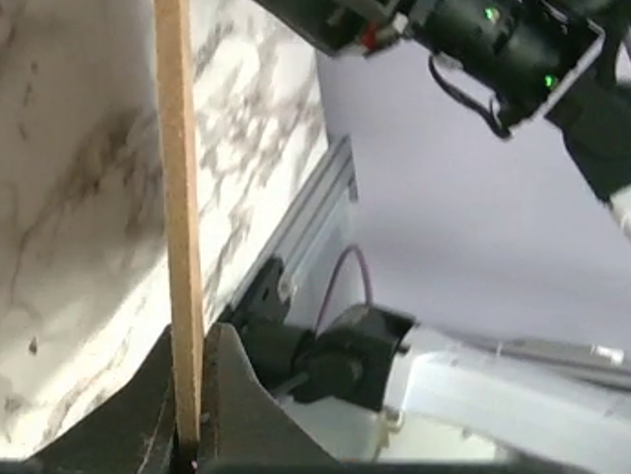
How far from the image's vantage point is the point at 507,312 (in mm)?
908

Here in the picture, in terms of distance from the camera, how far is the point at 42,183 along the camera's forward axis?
38.6 centimetres

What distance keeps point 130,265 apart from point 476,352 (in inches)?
10.81

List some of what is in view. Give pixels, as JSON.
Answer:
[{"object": "board", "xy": [170, 75]}]

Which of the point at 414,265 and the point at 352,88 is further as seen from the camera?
the point at 414,265

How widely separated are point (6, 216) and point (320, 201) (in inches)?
18.01

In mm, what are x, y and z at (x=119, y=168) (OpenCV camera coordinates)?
(-127, -44, 451)

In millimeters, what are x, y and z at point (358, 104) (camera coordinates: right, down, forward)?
(44, -142, 781)

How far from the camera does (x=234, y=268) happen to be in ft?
2.06

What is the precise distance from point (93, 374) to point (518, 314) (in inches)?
23.58

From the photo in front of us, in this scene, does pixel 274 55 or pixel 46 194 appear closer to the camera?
pixel 46 194

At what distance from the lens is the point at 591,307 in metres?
0.86

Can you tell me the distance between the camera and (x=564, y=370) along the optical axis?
864 mm

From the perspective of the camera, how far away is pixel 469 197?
0.82 meters

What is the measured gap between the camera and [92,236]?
0.43 meters

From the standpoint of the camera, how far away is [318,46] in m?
0.50

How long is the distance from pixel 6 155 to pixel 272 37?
34.2 centimetres
